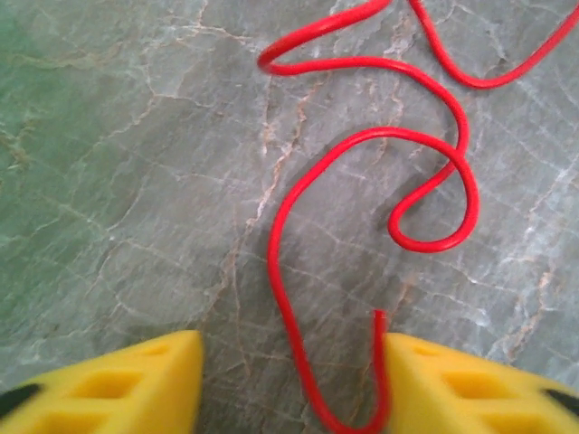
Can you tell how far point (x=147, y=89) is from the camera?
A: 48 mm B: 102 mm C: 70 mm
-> B
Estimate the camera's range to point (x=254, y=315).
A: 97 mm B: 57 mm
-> A
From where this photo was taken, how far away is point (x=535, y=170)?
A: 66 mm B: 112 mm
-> B
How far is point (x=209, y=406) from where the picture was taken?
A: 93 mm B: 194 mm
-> A
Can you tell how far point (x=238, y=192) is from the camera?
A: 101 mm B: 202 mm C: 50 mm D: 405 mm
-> A
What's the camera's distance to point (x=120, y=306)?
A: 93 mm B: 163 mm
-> A
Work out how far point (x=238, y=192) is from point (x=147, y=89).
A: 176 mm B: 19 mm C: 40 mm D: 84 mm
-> C
